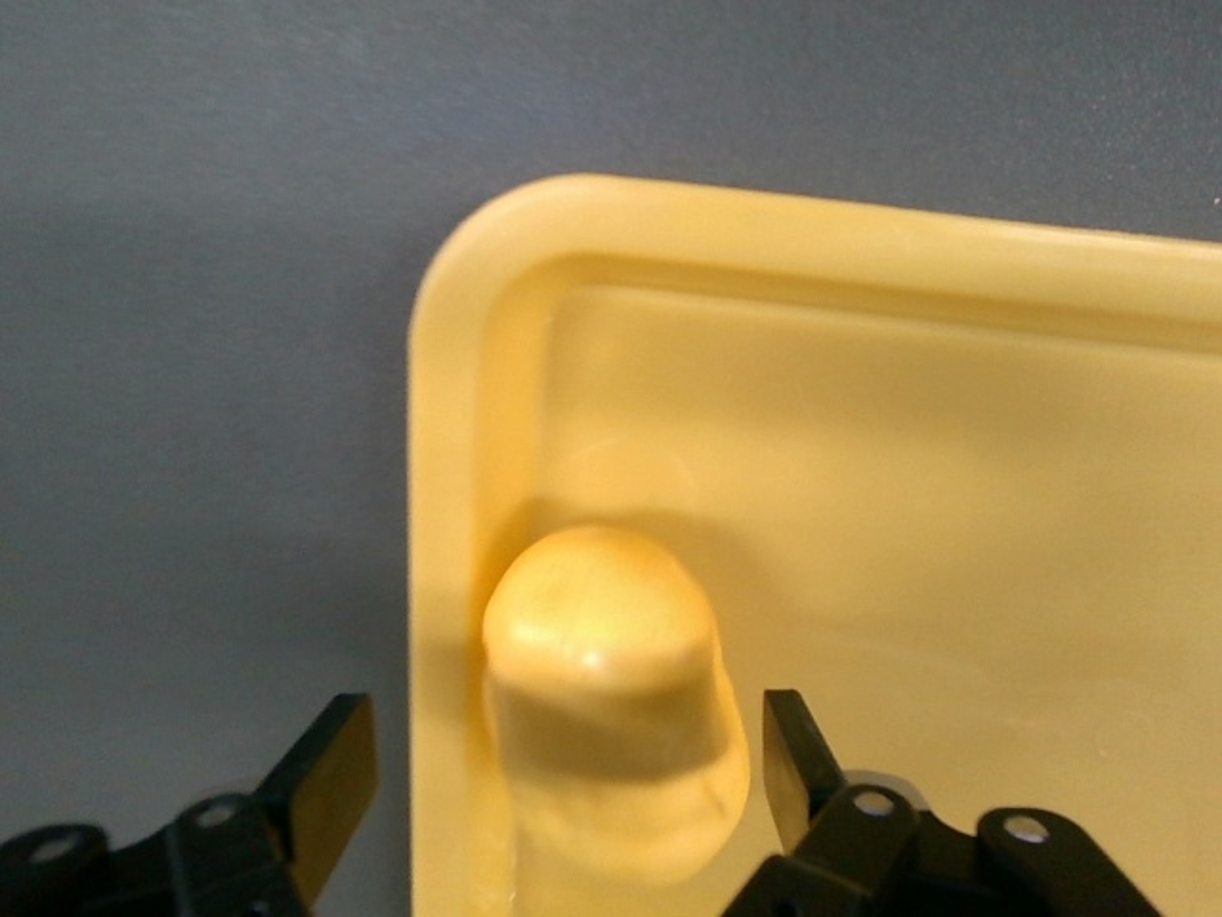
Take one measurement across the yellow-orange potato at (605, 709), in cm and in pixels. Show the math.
Physical size ≈ 5.6 cm
Endpoints: (493, 739), (730, 678)
Size in pixels = √((730 − 493)² + (739 − 678)²) = 245 px
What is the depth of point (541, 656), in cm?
15.6
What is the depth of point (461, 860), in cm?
20.3
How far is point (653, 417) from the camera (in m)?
0.173
